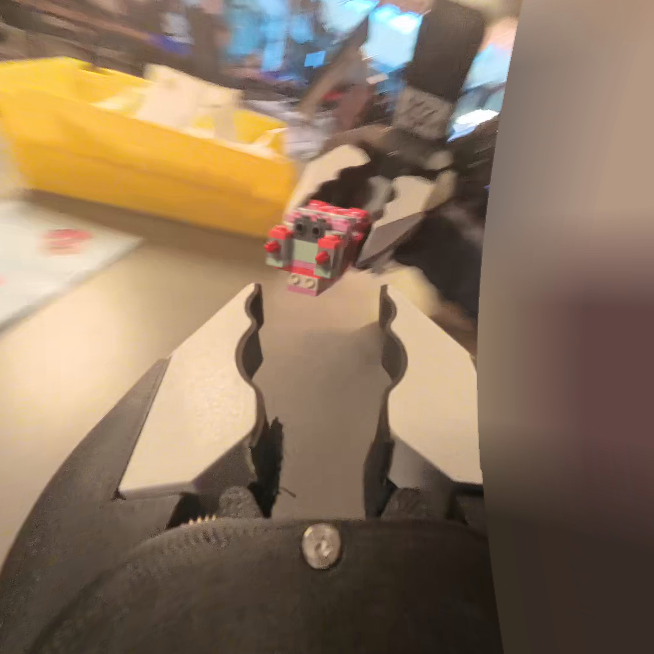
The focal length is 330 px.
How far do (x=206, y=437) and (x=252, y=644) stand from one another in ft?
0.123

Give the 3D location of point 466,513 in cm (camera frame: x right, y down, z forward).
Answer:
(2.5, 3.4, 6.1)

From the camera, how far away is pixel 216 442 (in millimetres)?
70

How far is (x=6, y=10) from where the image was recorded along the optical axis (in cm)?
151.1

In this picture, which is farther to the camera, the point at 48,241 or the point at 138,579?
the point at 48,241

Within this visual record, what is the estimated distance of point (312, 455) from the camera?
195mm

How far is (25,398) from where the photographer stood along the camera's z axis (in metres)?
0.172

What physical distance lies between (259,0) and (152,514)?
5942 mm

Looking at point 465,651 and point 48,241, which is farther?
point 48,241

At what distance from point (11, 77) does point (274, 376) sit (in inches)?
15.15

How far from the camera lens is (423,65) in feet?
0.738

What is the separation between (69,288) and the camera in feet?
0.804

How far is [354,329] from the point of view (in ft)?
1.040

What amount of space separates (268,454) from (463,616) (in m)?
0.156

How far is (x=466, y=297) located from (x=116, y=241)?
352 millimetres

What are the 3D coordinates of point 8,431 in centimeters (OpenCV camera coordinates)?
(-15.2, 4.9, 15.7)

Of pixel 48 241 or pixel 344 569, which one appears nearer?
pixel 344 569

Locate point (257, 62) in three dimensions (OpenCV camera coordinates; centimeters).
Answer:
(-93.0, -352.5, 431.1)

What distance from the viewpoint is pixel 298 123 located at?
1.321 m

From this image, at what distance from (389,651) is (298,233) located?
0.141m

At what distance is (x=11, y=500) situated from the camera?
0.451ft
